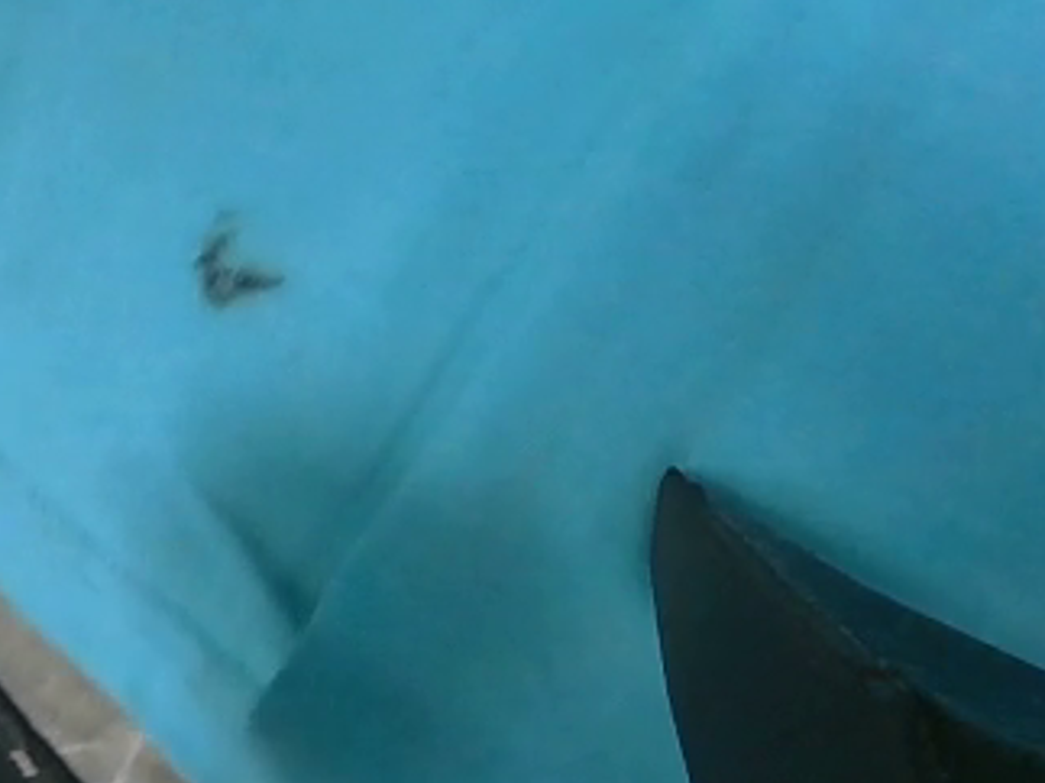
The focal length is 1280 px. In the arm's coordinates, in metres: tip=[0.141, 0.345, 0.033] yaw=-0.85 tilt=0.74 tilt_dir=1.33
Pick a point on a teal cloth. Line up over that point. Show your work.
Teal cloth: at (755, 37)
Where the gripper would land: (381, 457)
Gap right in the image ~ 0.043 m
Gap up in the image ~ 0.054 m
Image right, in the arm's axes = (cos(yaw), sin(yaw)) = (cos(-0.85), sin(-0.85)) = (0.660, -0.751)
Image up, in the arm's axes = (-sin(yaw), cos(yaw)) = (0.751, 0.660)
Move = gap right * image right + gap up * image up = 0.043 * (0.660, -0.751) + 0.054 * (0.751, 0.660) = (0.069, 0.003) m
Target = tip + move = (0.141, 0.345) + (0.069, 0.003) = (0.210, 0.348) m
Length of the move = sqrt(0.069**2 + 0.003**2) = 0.069 m
Lined up already (within 0.02 m)? 0.069 >= 0.02, so no
